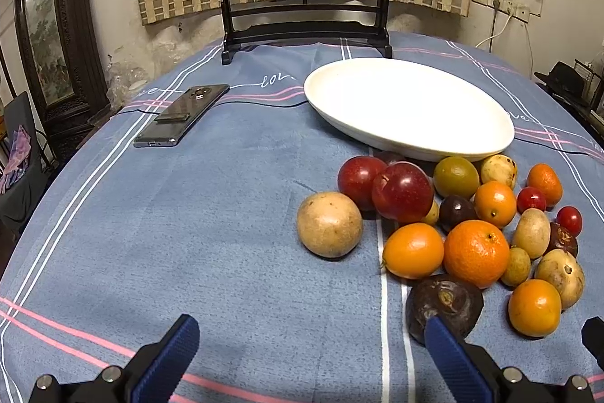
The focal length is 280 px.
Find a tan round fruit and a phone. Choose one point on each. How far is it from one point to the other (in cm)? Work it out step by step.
Tan round fruit: at (330, 224), depth ~ 16.6 cm
Phone: at (182, 115), depth ~ 30.4 cm
Difference in the image plane ~ 22.9 cm
Depth difference = 30.4 - 16.6 = 13.8 cm
Distance = sqrt(difference in the image plane**2 + depth difference**2) = sqrt(22.9**2 + 13.8**2) = 26.7 cm
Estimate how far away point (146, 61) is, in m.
1.050
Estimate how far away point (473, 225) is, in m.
0.152
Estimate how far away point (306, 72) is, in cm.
38.0
